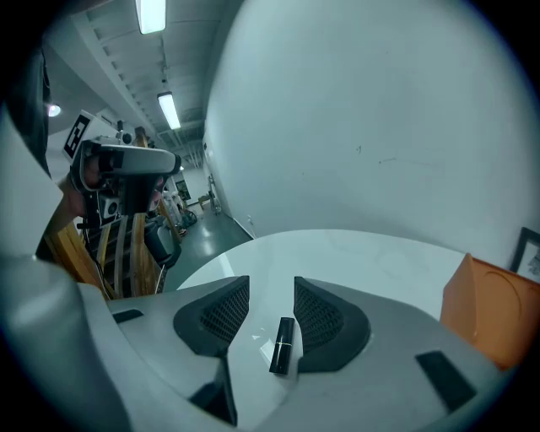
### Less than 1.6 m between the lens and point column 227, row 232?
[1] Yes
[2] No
2

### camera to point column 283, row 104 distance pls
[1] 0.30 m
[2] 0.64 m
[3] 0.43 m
3

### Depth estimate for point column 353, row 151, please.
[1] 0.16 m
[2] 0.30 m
2

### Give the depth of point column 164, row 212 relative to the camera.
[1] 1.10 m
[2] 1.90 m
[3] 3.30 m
2

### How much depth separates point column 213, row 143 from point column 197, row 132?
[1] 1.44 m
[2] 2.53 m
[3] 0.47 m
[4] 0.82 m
4

